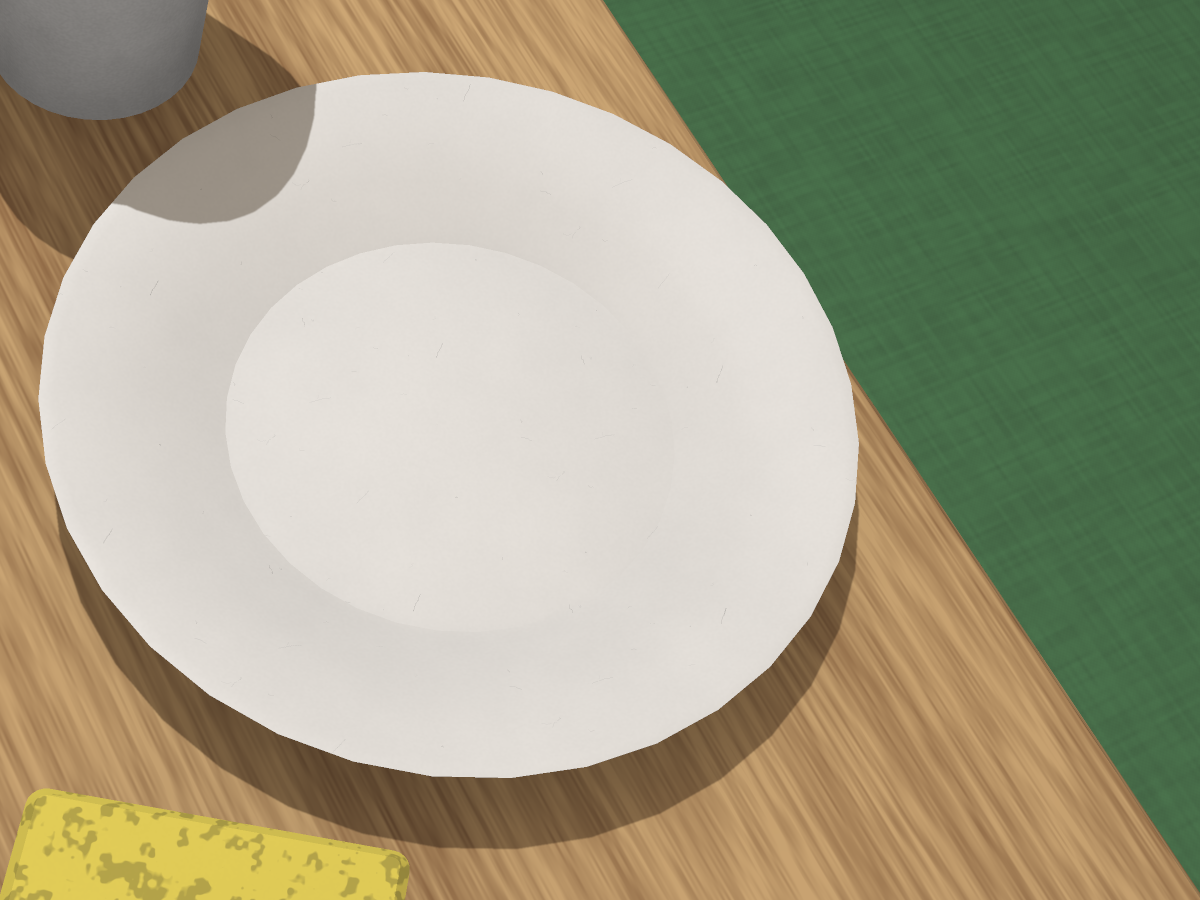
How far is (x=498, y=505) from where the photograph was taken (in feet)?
1.460

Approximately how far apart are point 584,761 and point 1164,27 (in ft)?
4.594

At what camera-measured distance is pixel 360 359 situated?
1.499 ft

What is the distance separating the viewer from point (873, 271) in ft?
4.865

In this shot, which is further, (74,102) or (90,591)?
(74,102)

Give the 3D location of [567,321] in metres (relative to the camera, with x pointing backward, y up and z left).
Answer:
(-0.472, 0.029, 0.007)

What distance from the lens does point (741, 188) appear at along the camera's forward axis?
4.916 feet

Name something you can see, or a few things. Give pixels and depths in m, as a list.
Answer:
- plate [448,425]: 0.453 m

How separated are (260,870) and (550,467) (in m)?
0.118

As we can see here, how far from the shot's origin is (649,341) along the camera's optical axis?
47.3cm

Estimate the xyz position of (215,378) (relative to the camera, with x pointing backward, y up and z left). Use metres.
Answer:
(-0.446, 0.015, 0.083)

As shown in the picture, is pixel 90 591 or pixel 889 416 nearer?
pixel 90 591

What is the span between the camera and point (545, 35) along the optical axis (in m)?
0.520

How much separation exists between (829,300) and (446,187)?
1005mm

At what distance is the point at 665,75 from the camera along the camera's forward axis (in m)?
1.539

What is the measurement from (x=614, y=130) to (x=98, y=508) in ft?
0.500

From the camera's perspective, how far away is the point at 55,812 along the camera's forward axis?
37.1 centimetres

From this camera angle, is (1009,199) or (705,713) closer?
(705,713)
